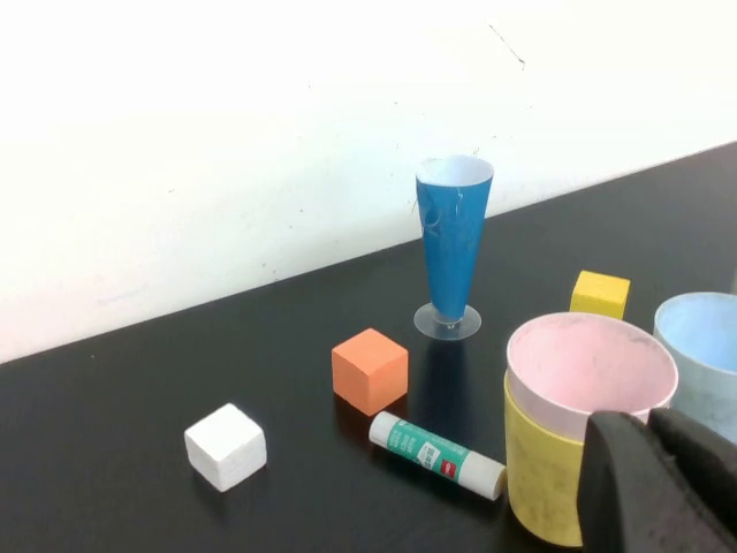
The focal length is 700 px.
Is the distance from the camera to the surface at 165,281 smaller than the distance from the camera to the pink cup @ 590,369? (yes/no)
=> No
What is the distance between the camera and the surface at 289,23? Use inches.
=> Depth: 21.1 inches.
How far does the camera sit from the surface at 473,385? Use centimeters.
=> 48.7 centimeters or so.
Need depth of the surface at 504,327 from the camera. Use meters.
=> It's 0.550 meters away.
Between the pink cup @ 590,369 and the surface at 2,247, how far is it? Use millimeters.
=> Around 403 millimeters.
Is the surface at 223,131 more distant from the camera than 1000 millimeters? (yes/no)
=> No
